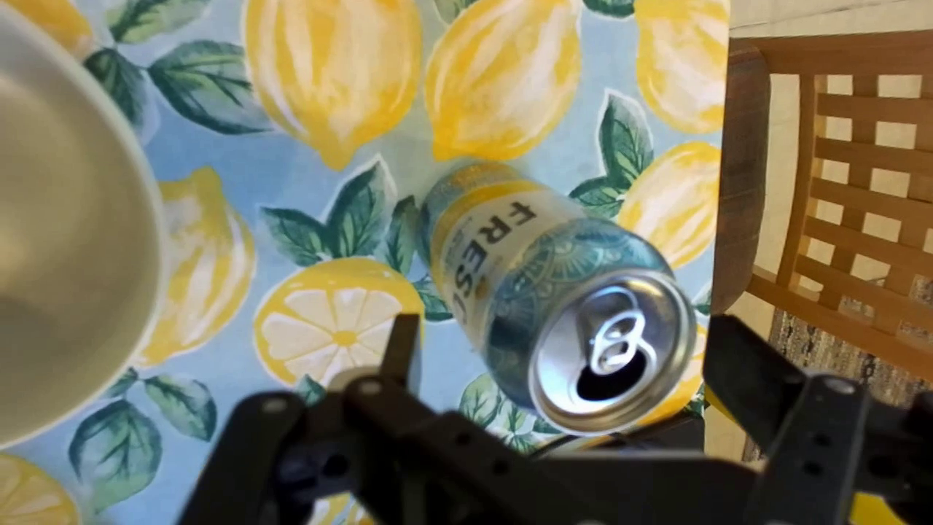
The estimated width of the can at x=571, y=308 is 58mm.
